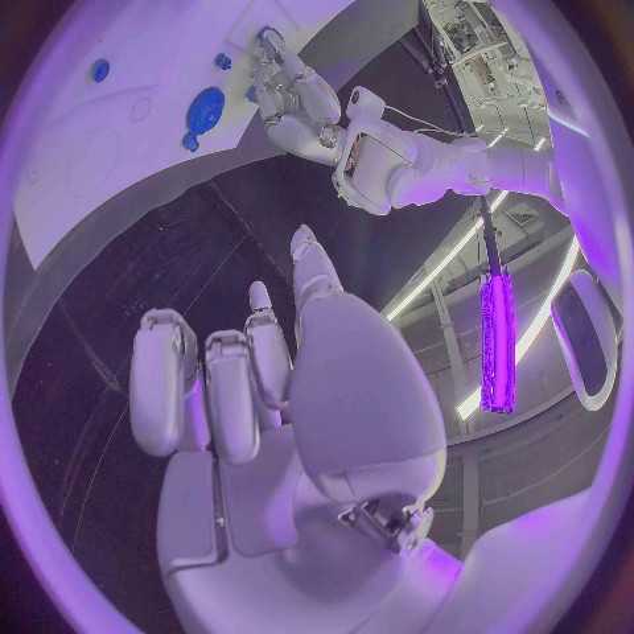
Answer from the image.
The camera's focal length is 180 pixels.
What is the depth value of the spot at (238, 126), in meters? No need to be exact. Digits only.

0.25

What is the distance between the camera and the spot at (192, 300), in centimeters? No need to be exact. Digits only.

65

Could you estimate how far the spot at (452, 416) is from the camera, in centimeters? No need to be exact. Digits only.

175

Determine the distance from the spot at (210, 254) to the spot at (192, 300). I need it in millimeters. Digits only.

191

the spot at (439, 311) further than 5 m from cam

no

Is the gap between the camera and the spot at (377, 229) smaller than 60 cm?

no

